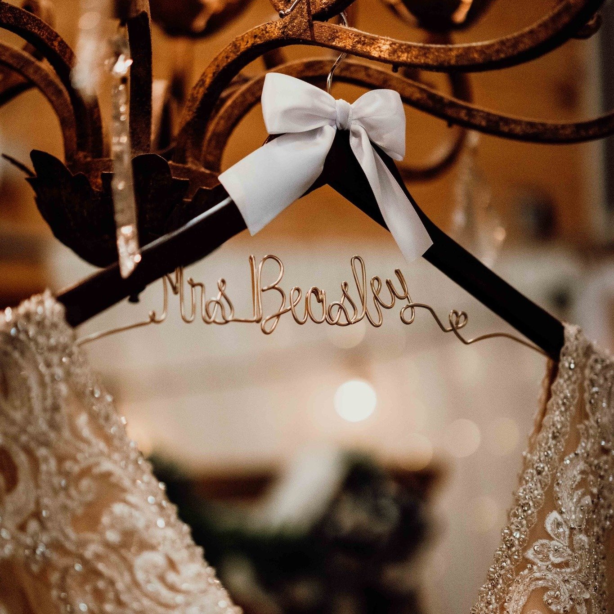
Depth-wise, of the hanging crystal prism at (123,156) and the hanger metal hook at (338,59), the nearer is the hanging crystal prism.
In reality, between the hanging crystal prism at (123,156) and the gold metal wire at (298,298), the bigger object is the gold metal wire.
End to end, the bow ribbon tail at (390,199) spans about 10.2 cm.
